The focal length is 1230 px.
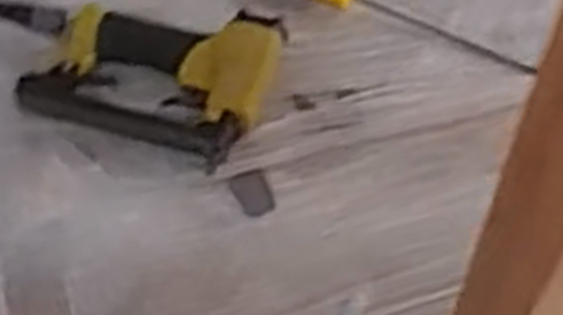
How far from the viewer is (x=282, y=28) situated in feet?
3.376

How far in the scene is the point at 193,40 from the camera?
103.7cm

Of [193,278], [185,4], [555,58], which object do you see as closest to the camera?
[555,58]

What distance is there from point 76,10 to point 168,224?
0.715ft

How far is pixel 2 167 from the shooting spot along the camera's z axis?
3.284 ft

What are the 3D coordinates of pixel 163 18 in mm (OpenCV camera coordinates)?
(-99, -117, 1058)

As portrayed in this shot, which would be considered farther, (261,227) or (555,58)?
(261,227)

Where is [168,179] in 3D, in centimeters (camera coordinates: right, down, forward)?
(-9.0, 1.8, 99.3)

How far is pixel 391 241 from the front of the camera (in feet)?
3.132

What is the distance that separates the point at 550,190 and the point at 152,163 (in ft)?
2.012

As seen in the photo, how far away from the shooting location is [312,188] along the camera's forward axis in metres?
0.983

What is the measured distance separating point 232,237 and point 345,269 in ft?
0.301

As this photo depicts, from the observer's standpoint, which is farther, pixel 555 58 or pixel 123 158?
pixel 123 158

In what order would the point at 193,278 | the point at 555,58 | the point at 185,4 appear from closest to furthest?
the point at 555,58 < the point at 193,278 < the point at 185,4

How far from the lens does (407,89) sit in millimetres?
1027

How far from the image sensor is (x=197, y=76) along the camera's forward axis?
1.012 metres

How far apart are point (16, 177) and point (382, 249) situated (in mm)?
296

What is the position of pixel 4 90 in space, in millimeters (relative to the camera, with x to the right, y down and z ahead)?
(-227, -54, 1036)

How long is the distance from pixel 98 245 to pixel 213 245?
88 mm

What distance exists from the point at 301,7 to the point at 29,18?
230 millimetres

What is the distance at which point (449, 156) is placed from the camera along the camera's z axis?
3.238ft

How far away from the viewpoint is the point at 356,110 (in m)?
1.022

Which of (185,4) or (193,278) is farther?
(185,4)
